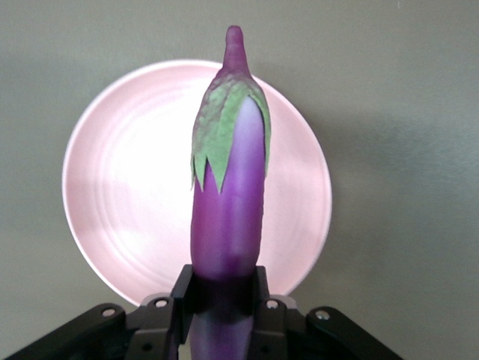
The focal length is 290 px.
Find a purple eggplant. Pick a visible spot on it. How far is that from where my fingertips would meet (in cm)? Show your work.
Where the fingertips would meet: at (223, 293), depth: about 16.4 cm
Purple eggplant: at (232, 130), depth: about 11.4 cm
Forward = object depth - fingertip depth = 11.4 - 16.4 = -5.0 cm
Right of the fingertips: about 0.7 cm
Down from the fingertips: about -8.3 cm
Distance = sqrt(forward^2 + right^2 + down^2) = sqrt((-5.0)^2 + 0.7^2 + (-8.3)^2) = 9.7 cm
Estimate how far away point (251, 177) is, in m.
0.121
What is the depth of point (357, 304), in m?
0.253
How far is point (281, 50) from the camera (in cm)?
21.1
